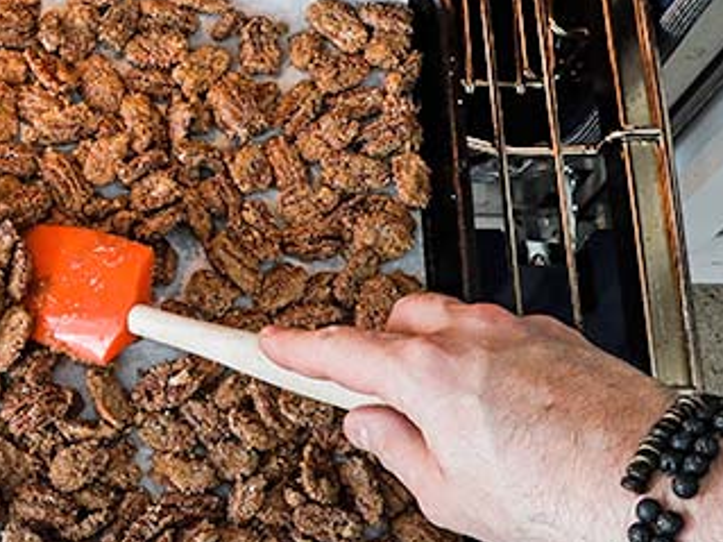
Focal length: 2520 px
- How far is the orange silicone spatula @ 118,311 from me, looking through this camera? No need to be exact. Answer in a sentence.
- The depth is 46 inches.
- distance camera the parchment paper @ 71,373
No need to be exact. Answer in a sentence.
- It's roughly 47 inches from the lens.
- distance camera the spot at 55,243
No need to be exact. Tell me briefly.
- About 47 inches.
